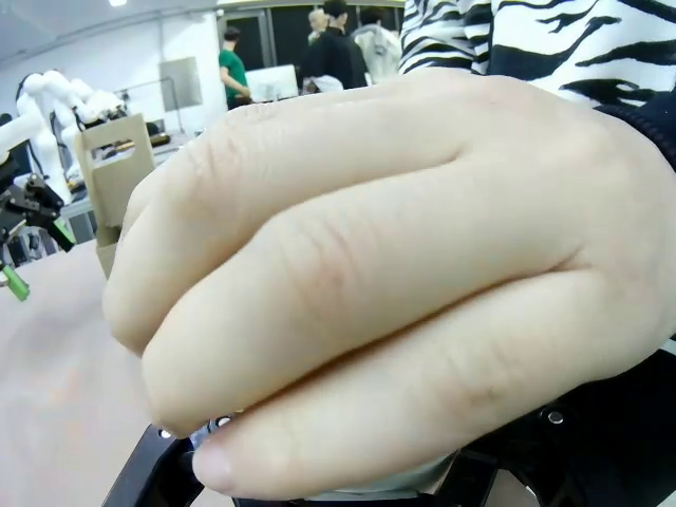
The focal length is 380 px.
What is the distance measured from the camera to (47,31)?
11.306 feet

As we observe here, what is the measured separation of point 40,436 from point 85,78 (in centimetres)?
629.3

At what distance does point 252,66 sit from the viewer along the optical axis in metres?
5.652

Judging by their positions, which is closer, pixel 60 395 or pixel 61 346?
pixel 60 395

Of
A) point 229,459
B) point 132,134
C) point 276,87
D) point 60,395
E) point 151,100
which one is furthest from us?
point 151,100

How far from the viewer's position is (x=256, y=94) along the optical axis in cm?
447.0

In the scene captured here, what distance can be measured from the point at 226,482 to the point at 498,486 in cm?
19.6

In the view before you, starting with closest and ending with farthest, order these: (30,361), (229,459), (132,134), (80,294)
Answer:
(229,459), (30,361), (132,134), (80,294)

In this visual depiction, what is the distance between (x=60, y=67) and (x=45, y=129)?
4.453m

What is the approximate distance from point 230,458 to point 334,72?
2.923 metres

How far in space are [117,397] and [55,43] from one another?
6387mm

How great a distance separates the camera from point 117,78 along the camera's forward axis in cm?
477.1

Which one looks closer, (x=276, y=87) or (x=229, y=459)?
(x=229, y=459)

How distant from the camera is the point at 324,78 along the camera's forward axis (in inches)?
102.60

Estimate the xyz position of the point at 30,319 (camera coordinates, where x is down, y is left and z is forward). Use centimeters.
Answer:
(8.5, 45.3, 43.0)

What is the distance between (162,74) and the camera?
5105mm

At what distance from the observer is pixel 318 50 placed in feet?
8.462

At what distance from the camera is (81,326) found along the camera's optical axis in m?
0.407

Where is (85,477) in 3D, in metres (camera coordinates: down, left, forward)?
(0.167, 0.196, 0.216)

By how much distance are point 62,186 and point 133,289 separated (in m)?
2.145

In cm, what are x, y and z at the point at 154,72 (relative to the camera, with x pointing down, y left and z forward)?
(-295.6, 287.6, 503.1)

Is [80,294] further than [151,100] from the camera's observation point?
No

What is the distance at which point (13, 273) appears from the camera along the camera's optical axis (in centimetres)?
28.9
